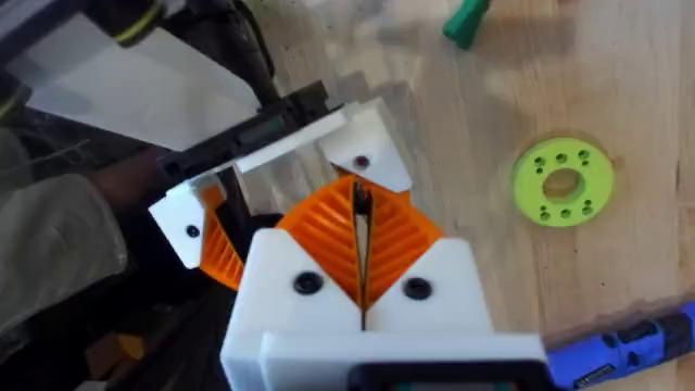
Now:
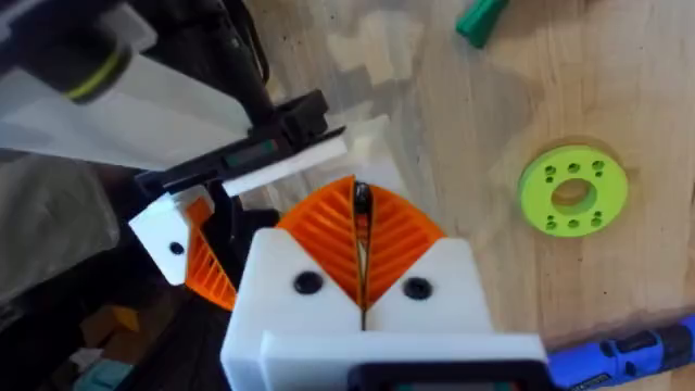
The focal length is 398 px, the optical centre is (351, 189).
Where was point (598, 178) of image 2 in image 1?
[585, 167]
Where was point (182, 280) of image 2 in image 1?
[197, 264]
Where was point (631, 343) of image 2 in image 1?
[632, 333]
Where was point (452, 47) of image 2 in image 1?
[440, 50]
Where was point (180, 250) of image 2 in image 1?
[196, 233]
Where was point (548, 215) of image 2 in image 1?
[541, 206]
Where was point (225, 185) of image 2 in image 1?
[238, 162]
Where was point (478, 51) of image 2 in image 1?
[465, 53]
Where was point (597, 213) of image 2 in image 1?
[587, 202]
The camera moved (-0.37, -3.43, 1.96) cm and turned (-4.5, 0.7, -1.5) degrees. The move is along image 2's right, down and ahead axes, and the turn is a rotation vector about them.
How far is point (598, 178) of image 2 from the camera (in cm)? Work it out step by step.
Match in image 1: (585, 167)
Lens distortion: small
Without the rotation = (585, 167) rotated by (4.5, -0.7, 1.5) degrees = (581, 142)
Parallax in y = 142 - 178 = -36 px
Pixels from centre = 142 - 189 = -47 px
Depth = (focal length * move down - pixels from centre * move ahead) / parallax = (398 * (-3.43) - (-47) * 1.96) / (-36) = (-1365.14 - (-92.12)) / (-36) = -1273.02 / (-36) = 35.4 cm
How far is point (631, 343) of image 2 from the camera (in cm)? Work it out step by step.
Match in image 1: (632, 333)
Lens distortion: small
Without the rotation = (632, 333) rotated by (4.5, -0.7, 1.5) degrees = (615, 304)
Parallax in y = 304 - 343 = -39 px
Pixels from centre = 304 - 189 = 115 px
Depth = (focal length * move down - pixels from centre * move ahead) / parallax = (398 * (-3.43) - 115 * 1.96) / (-39) = (-1365.14 - 225.4) / (-39) = -1590.54 / (-39) = 40.8 cm
